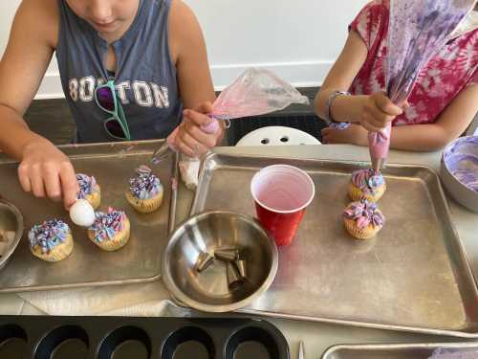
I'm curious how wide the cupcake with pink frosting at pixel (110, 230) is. about 6.5 cm
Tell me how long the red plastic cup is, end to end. about 12.2 cm
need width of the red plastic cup about 8.7 cm
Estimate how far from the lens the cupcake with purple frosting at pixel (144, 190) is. about 88.8 cm
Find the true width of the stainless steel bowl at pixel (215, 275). about 17.6 cm
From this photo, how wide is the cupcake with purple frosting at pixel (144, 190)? about 5.9 cm
